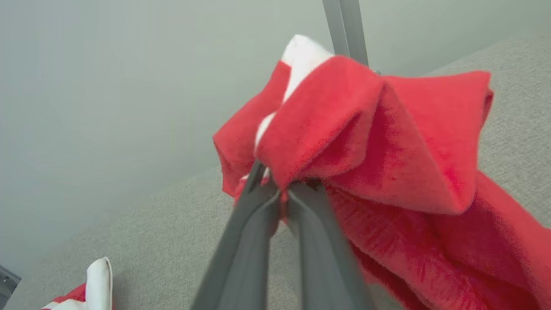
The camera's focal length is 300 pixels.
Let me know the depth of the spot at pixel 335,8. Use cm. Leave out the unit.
59.1
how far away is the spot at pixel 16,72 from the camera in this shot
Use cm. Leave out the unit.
50.5
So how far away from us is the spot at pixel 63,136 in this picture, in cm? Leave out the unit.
59.4
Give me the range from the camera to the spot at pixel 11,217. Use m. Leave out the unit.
0.665
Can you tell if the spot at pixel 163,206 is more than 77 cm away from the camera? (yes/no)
No
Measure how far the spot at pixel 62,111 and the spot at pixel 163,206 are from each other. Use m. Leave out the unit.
0.367
